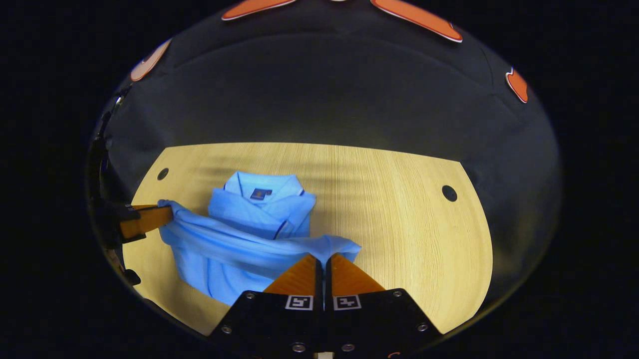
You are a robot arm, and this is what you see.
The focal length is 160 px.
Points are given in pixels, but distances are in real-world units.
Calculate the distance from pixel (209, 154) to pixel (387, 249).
524 mm
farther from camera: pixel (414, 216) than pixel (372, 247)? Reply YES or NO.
YES
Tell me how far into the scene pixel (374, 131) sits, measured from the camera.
340 mm
